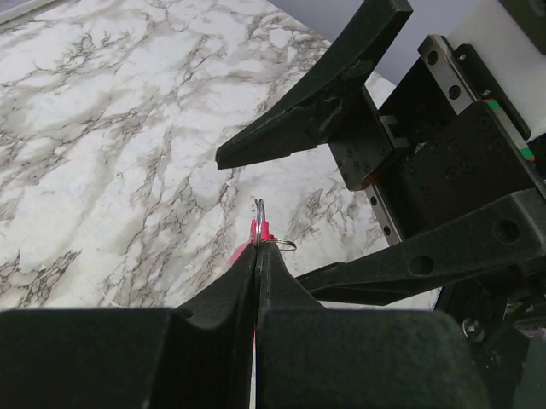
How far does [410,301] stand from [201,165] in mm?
323

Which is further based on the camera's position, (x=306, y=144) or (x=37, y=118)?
(x=37, y=118)

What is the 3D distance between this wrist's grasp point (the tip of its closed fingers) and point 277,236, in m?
0.28

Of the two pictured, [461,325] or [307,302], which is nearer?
[307,302]

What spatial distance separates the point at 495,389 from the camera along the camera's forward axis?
0.40 metres

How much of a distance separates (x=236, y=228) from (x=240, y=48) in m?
0.33

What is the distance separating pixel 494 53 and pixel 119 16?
22.97 inches

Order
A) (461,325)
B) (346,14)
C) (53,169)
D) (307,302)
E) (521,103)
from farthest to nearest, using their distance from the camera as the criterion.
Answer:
1. (346,14)
2. (461,325)
3. (53,169)
4. (521,103)
5. (307,302)

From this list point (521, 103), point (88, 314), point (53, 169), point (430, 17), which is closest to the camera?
point (88, 314)

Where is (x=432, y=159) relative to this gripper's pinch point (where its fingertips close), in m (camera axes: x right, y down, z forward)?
(0.079, -0.041, 0.004)

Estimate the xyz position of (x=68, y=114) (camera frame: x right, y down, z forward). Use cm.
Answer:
(-27.1, -12.3, 43.2)

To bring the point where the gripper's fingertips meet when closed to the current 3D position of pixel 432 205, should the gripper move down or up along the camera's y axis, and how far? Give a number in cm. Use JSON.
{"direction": "up", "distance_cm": 2.0}

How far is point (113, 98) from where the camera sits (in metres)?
0.46

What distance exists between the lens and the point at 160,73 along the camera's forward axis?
500mm

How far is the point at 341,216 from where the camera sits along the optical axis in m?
0.46

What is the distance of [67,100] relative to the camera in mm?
442

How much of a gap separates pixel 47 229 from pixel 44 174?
7.2cm

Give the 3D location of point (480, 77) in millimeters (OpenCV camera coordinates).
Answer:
(85, -54, 137)

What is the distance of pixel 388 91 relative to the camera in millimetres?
609

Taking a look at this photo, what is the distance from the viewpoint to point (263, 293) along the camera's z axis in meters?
0.09

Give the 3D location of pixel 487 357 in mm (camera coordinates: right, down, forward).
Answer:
(262, 184, 410)

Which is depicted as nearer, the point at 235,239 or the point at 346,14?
the point at 235,239

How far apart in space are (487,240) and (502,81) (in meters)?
0.07

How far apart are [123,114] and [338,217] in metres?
0.33

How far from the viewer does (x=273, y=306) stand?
79mm

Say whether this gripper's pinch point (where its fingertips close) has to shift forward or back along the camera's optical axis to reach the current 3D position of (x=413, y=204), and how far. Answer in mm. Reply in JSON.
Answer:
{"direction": "forward", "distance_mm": 34}

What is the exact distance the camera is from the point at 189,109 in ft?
1.58
